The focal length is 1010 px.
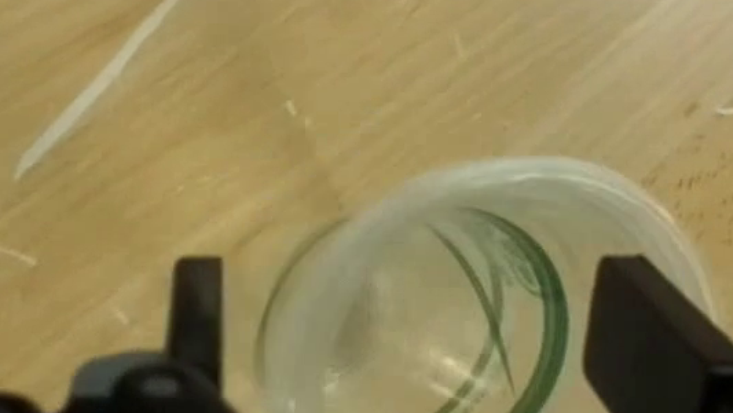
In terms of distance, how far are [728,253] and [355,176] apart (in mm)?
136

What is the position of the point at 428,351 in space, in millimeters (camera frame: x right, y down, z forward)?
(19, 46, 319)

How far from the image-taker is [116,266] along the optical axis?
0.947ft

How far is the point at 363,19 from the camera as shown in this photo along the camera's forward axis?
31.0 centimetres

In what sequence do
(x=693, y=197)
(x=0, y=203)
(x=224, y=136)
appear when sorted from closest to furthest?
(x=0, y=203) → (x=224, y=136) → (x=693, y=197)

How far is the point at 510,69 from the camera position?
1.071ft

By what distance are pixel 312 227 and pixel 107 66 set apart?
77 millimetres

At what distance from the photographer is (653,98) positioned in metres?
0.34

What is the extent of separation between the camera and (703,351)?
0.13 m

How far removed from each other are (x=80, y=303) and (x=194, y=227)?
40 millimetres

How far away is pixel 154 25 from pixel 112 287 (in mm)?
76

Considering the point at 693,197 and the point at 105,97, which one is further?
the point at 693,197

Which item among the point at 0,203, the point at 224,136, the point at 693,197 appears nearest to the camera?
the point at 0,203

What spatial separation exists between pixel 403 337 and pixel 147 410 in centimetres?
21.2

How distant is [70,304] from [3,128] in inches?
2.11

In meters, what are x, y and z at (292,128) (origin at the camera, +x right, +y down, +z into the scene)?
(-0.023, -0.023, 0.304)

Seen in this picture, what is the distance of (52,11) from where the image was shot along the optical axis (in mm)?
279

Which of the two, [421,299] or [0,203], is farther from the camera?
[421,299]

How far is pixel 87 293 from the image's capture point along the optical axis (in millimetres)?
286

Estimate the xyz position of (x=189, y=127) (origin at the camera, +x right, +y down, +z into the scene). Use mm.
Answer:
(-52, -23, 294)

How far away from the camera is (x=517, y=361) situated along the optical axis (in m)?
0.32

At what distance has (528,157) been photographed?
0.33 metres
